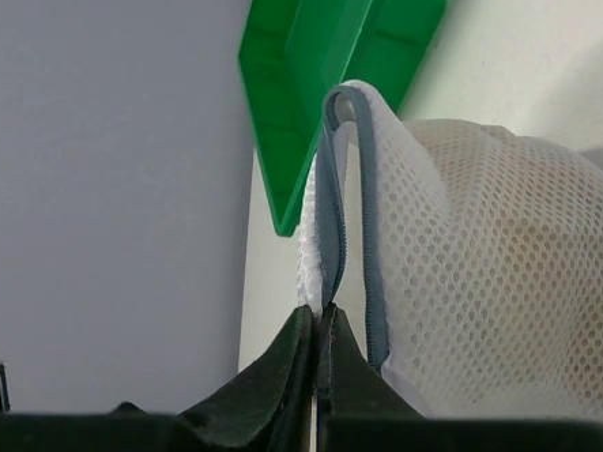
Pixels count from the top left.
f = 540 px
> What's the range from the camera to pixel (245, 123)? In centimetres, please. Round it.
Looks like 90 cm.
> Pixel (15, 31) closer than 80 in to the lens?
yes
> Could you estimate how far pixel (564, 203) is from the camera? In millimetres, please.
The depth is 168 mm.
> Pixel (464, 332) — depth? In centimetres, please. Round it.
The camera is 15 cm from pixel (464, 332).
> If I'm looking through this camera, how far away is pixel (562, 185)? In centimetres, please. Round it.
Looks like 17 cm.
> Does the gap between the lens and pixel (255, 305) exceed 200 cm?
no
